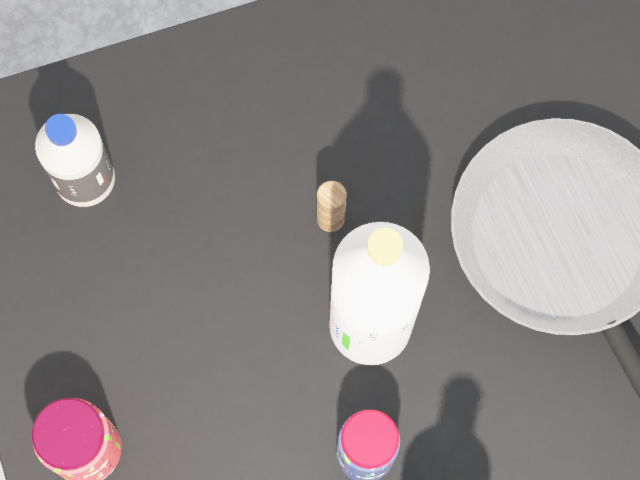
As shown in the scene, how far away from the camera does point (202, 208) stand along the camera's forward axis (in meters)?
1.504

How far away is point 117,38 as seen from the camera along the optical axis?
2.359m

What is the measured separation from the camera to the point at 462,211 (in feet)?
4.835

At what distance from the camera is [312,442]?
143.3cm

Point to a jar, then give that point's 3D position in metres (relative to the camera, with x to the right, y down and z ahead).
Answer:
(367, 445), at (0.046, 0.197, 1.314)

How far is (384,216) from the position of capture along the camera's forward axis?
1502mm

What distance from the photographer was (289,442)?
4.701 ft

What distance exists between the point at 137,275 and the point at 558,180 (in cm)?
47.2

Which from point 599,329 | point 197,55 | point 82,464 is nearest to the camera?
point 82,464

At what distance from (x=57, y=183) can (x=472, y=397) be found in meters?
0.491

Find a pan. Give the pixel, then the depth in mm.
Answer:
[555,230], 1495 mm

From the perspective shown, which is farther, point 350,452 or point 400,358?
point 400,358

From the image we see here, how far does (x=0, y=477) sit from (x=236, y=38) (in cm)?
93.5

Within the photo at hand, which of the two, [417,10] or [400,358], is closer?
[400,358]

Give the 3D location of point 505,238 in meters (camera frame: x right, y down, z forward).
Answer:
(0.202, -0.002, 1.492)

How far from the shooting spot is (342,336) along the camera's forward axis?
4.537ft

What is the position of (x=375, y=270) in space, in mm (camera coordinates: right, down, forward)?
(48, 27, 1192)

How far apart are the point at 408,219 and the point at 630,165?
0.813ft

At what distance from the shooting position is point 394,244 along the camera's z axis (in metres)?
1.170
